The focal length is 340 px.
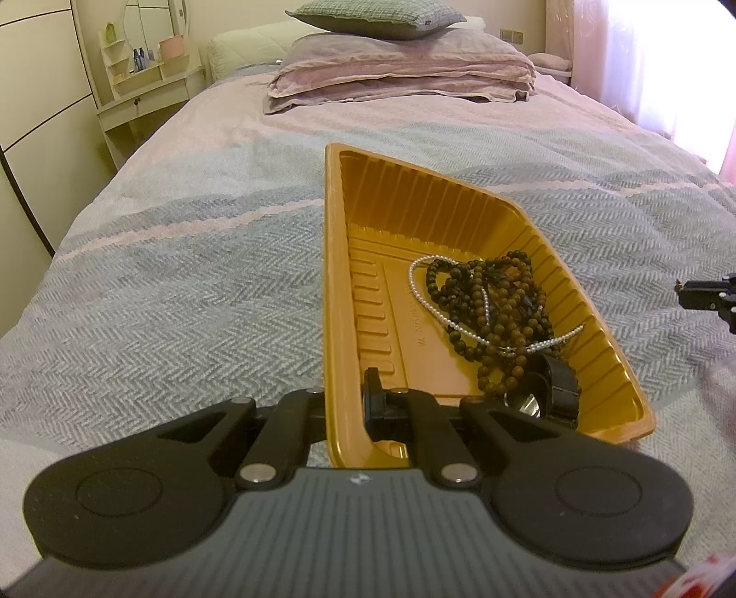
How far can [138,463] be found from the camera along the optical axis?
55mm

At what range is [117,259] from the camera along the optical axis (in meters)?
0.37

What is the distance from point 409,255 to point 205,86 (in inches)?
70.55

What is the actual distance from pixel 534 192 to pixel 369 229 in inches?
9.67

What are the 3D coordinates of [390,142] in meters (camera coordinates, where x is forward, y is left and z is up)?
(0.536, -0.049, 0.252)

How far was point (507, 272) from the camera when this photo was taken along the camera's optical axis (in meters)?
0.27

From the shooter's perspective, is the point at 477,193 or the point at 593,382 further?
the point at 477,193

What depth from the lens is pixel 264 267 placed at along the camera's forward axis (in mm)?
332

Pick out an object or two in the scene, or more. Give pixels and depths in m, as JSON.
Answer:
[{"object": "tray", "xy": [331, 275], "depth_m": 0.157}]

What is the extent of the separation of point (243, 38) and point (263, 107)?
106.2 cm

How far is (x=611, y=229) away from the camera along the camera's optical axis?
331 millimetres

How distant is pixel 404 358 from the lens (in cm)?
20.8

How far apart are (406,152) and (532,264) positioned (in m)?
0.31

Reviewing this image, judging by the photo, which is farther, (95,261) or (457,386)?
(95,261)

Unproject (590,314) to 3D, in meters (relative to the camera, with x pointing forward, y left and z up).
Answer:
(0.207, -0.165, -0.015)

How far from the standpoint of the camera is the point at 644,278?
0.925ft

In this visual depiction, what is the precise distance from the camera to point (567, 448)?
0.201 ft

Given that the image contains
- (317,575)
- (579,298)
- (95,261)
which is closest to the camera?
(317,575)
